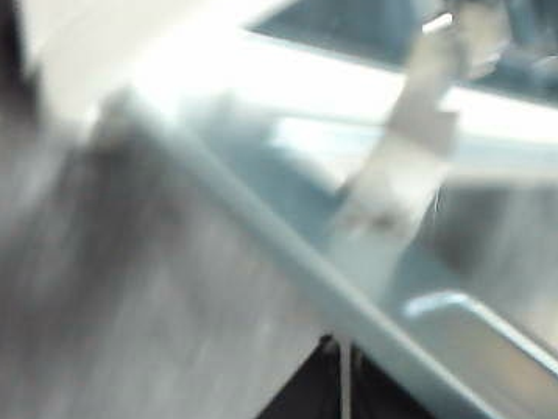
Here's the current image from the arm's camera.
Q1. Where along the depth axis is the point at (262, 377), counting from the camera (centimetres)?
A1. 20.8 centimetres

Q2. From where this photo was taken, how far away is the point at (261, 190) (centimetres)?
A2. 13.7 centimetres

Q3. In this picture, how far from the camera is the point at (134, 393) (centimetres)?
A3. 18.0 centimetres

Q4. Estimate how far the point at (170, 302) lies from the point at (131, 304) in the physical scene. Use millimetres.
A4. 12 millimetres

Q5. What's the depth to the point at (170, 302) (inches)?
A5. 7.6 inches

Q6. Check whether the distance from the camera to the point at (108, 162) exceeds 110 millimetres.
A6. Yes

